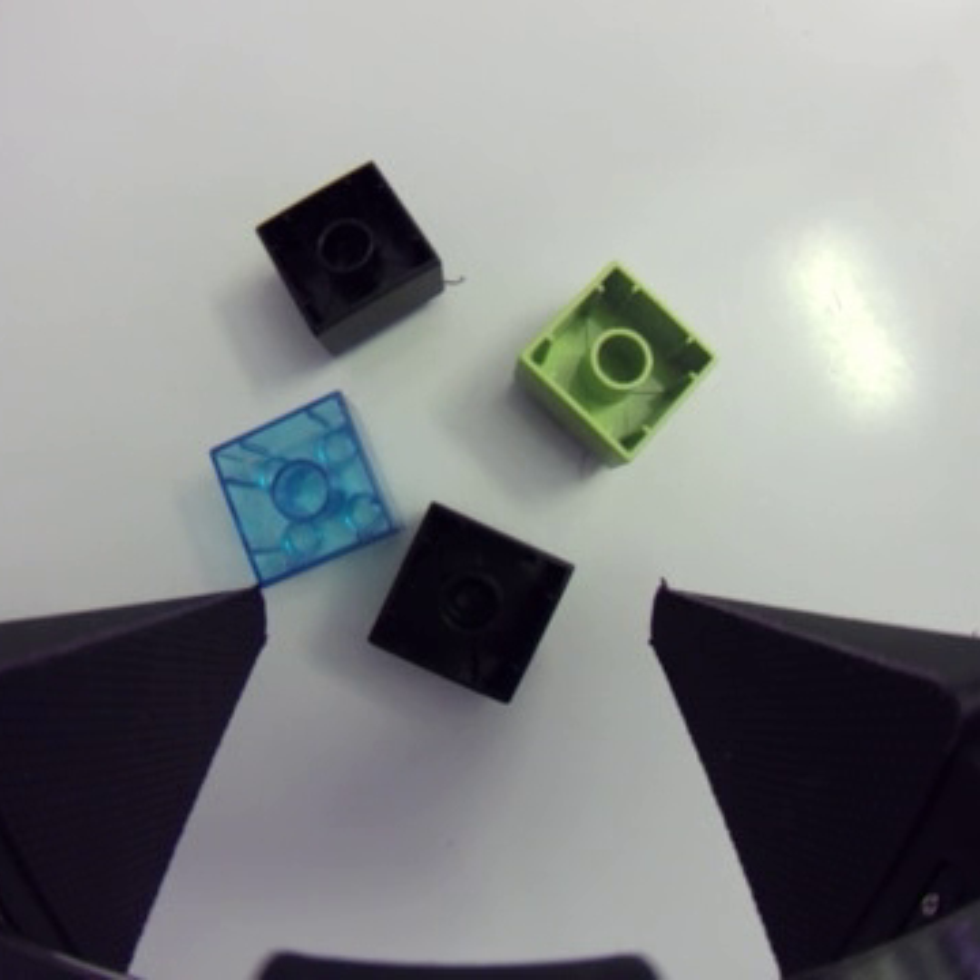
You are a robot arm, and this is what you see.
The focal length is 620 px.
Pushing the small light-blue plastic square brick at (303, 491) away from the small black square brick at (477, 586): right or left, camera view? Answer: Left
If a plate must go to the left of both the small light-blue plastic square brick at (303, 491) and the small black square brick at (477, 586) in the image, which one must it go beside, the small black square brick at (477, 586) or the small light-blue plastic square brick at (303, 491)? Answer: The small light-blue plastic square brick
